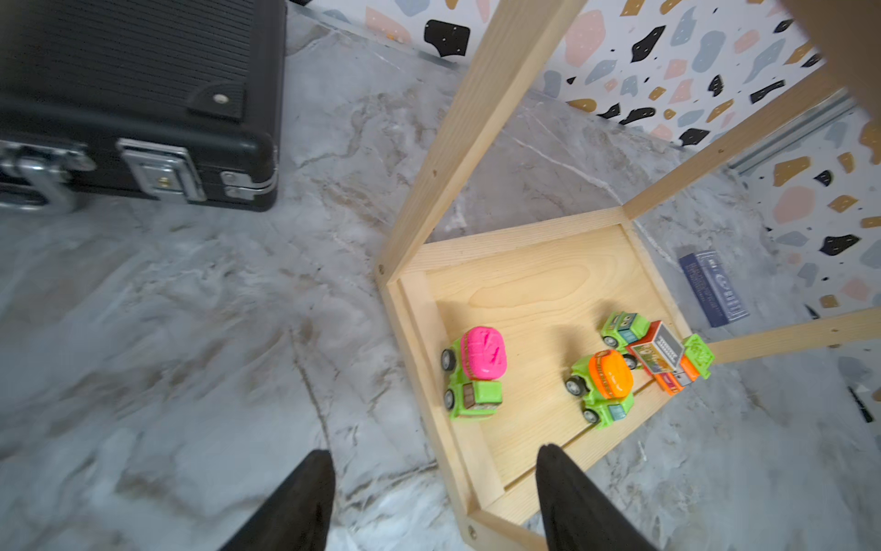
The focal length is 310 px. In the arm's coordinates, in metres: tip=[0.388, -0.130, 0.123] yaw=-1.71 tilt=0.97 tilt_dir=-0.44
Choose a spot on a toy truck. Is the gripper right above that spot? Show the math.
Toy truck: at (475, 358)
Where the gripper would land: (363, 452)
Offset right in the image ≈ 0.048 m
Offset up in the image ≈ 0.045 m
Image right, in the arm's axes = (cos(yaw), sin(yaw)) = (cos(-1.71), sin(-1.71)) = (-0.139, -0.990)
Image up, in the arm's axes = (-sin(yaw), cos(yaw)) = (0.990, -0.139)
Move = offset right × image right + offset up × image up = 0.048 × (-0.139, -0.990) + 0.045 × (0.990, -0.139) = (0.038, -0.054) m
Goal = tip + move = (0.388, -0.130) + (0.038, -0.054) = (0.426, -0.184) m
Length of the move = √(0.038² + (-0.054)²) = 0.066 m
Lined up (within 0.02 m)? 0.066 ≥ 0.02, so no
